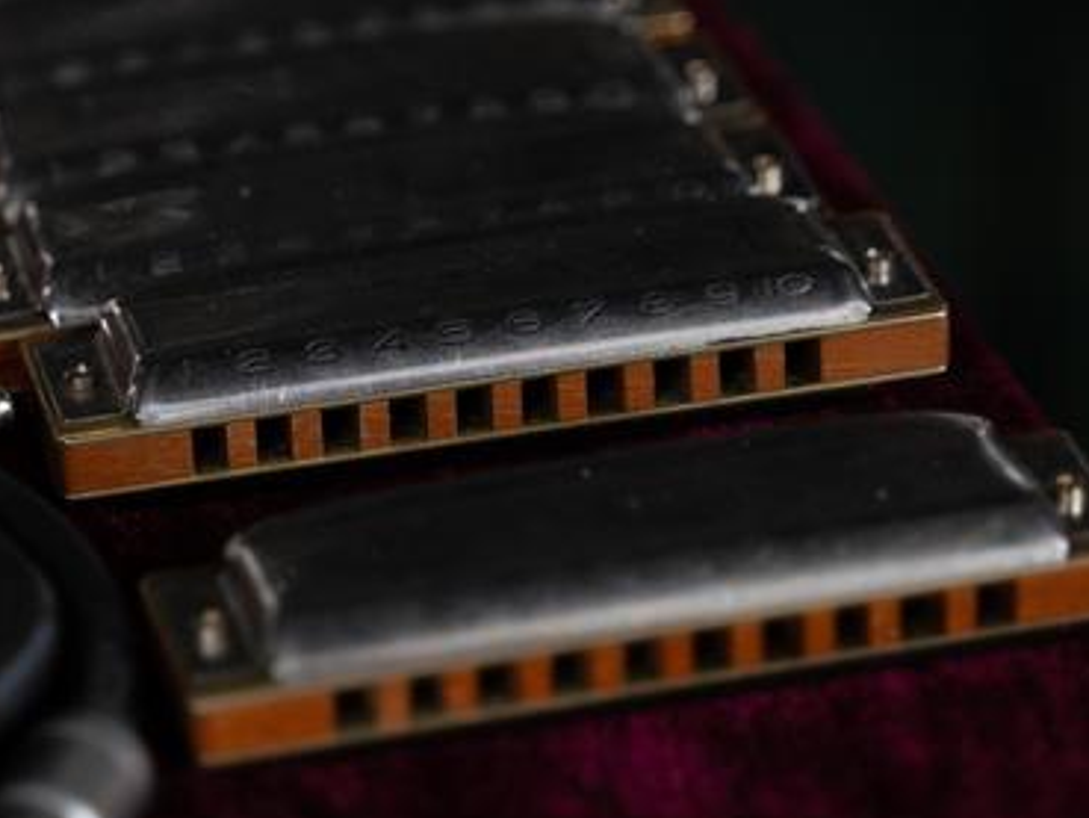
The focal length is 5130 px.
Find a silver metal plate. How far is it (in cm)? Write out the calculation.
Pixel: (635, 547)
Endpoints: (228, 606), (1037, 488)
Apparent span = √((1037 - 228)² + (606 - 488)²) = 818 px
Real span ≈ 8.2 cm
Depth = focal length · real span / apparent span = 5130 · 8.2 / 818 = 51.4 cm
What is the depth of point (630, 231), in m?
0.571
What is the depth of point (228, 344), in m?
0.555
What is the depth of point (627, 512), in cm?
51.7
